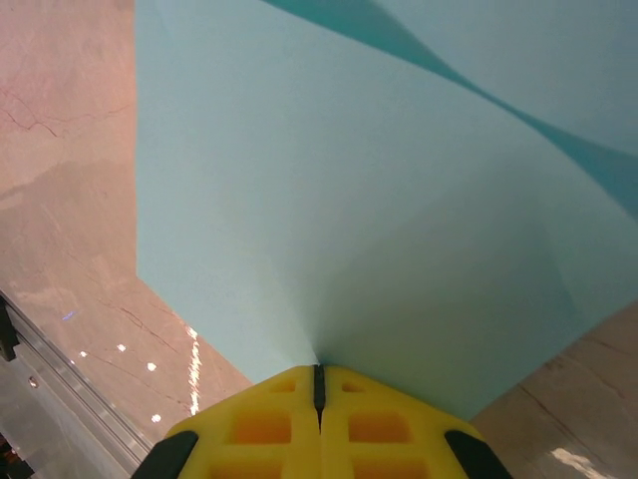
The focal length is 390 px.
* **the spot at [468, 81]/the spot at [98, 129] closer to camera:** the spot at [468, 81]
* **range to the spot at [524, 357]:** 6 centimetres
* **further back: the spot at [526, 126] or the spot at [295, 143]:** the spot at [295, 143]
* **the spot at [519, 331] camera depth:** 6 centimetres
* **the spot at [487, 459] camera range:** 6 centimetres
